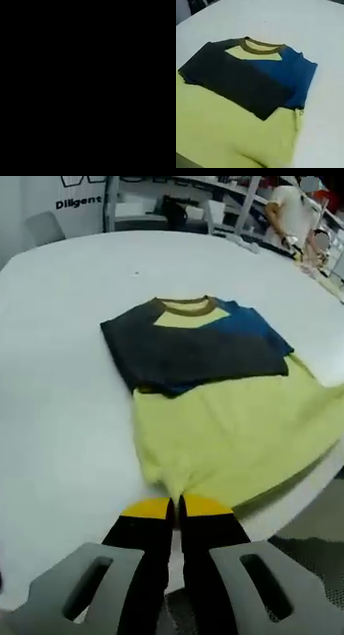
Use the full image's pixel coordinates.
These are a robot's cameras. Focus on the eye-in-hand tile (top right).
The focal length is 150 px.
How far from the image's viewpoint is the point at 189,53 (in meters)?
0.448

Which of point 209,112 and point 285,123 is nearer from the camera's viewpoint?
point 285,123

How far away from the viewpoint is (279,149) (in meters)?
0.226

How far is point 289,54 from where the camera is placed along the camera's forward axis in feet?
1.290

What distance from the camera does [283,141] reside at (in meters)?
0.235

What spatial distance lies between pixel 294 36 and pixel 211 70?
0.925ft

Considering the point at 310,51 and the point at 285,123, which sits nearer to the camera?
the point at 285,123

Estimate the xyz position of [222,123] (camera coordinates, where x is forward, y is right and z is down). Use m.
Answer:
(0.266, -0.071, 0.071)

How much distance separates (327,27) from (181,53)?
548 mm

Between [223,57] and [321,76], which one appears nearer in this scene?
[321,76]

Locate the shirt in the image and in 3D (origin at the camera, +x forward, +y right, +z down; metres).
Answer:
[223, 132], at (0.252, -0.066, 0.086)

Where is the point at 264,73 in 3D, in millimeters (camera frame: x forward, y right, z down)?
(344, 10, -25)

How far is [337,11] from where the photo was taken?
69.3 centimetres

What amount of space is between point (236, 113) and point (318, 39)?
36.4 centimetres

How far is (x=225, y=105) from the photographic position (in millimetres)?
293

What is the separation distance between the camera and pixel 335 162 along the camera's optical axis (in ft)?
0.654

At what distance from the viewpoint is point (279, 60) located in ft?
1.232

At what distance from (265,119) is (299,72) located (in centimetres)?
14.3
